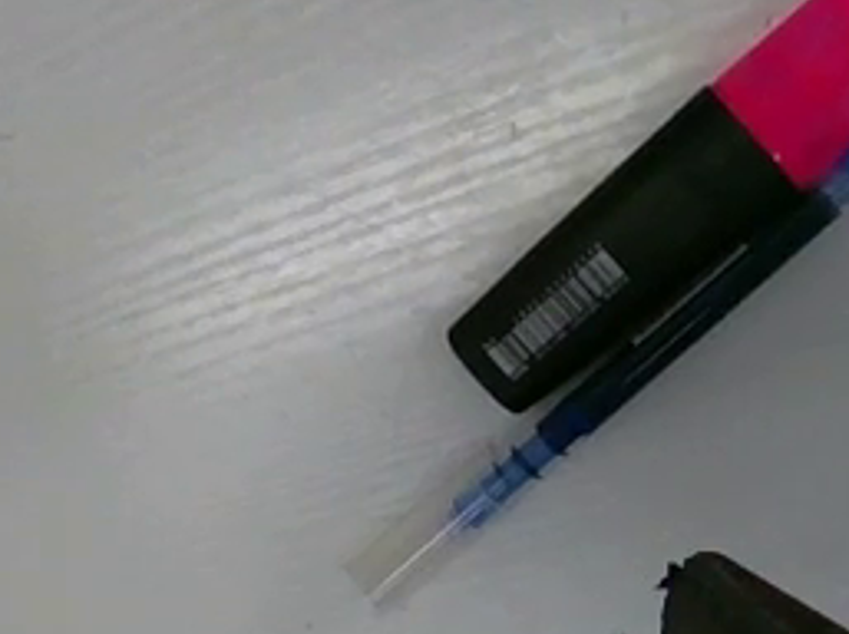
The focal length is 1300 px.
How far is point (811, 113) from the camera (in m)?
0.242
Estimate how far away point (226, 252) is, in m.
0.292
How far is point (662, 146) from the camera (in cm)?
25.4
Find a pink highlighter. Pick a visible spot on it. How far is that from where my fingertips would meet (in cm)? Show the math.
Where the fingertips would meet: at (304, 570), depth ≈ 14.9 cm
Pink highlighter: at (764, 133), depth ≈ 24.4 cm
Ahead = object depth - fingertip depth = 24.4 - 14.9 = 9.5 cm
Right of the fingertips ≈ 8.3 cm
Down from the fingertips ≈ -7.2 cm
Straight-line distance = √(ahead² + right² + down²) = √(9.5² + 8.3² + (-7.2)²) = 14.5 cm
